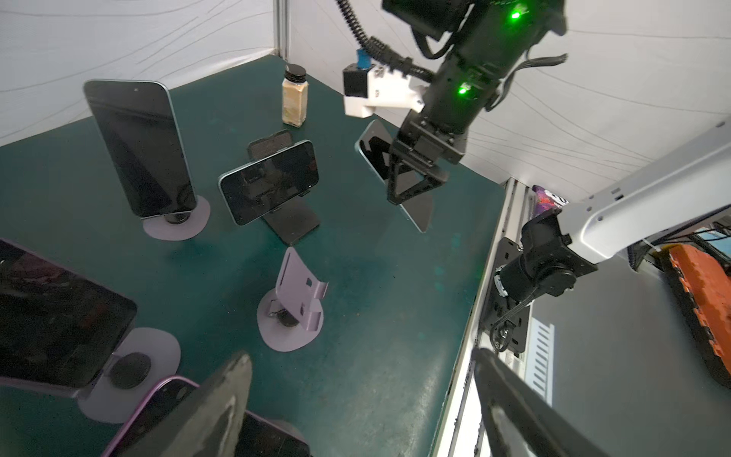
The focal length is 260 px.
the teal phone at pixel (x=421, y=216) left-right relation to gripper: right
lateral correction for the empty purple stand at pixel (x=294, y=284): left
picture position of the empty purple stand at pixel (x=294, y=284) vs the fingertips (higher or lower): higher
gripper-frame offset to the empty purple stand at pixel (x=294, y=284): 0.069 m left; 0.096 m down; 0.158 m forward
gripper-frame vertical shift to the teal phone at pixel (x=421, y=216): 0.064 m down
